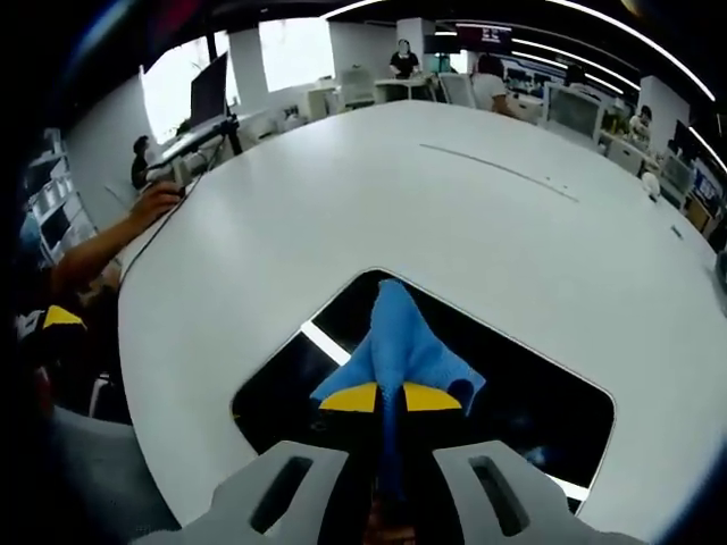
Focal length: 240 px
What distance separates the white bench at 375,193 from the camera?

I'd estimate 0.276 m.

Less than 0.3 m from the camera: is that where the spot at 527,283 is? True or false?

true

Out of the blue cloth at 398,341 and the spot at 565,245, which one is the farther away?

It would be the spot at 565,245.

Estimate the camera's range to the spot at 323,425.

0.072 m from the camera.

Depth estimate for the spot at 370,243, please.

I'd estimate 0.216 m.

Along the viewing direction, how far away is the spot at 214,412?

I'd estimate 0.120 m.

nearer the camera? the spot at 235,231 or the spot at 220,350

The spot at 220,350 is closer.

